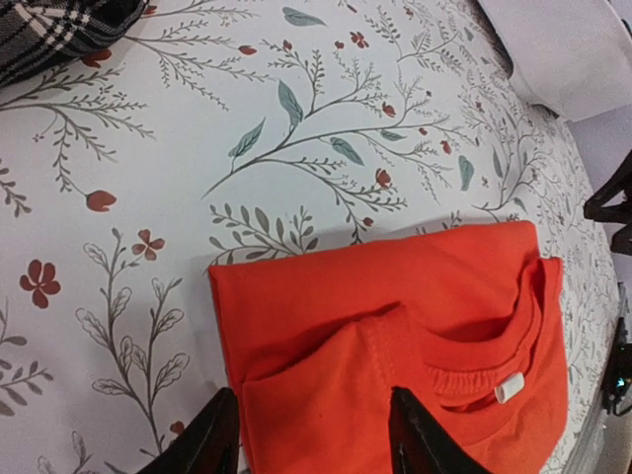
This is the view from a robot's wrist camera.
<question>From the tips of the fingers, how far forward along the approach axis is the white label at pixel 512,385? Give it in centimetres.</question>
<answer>4.1 cm.</answer>
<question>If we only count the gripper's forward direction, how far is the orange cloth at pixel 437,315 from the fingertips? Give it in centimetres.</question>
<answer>6.3 cm.</answer>
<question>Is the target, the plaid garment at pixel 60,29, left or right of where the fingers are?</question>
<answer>Left.</answer>
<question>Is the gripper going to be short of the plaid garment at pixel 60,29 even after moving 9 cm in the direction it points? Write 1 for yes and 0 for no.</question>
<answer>0</answer>
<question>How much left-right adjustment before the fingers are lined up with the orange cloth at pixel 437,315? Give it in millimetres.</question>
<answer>Right: 62 mm.</answer>
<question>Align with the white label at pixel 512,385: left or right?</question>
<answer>Right.</answer>
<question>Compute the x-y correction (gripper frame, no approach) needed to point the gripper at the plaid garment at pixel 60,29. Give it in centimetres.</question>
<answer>Left: 9.4 cm / up: 11.9 cm.</answer>
